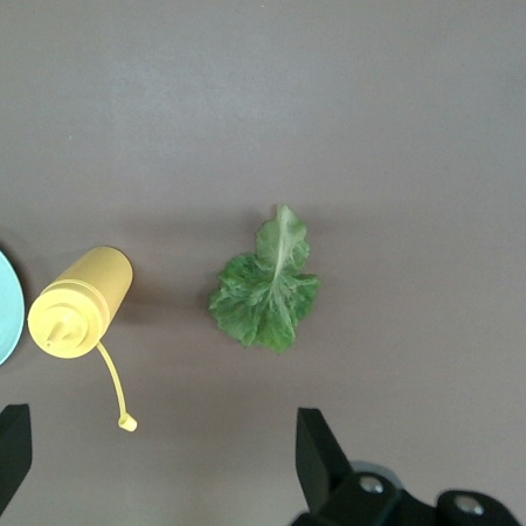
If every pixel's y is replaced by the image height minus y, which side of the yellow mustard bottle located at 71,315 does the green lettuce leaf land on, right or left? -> right
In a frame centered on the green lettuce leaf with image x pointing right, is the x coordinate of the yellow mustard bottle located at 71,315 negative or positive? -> negative
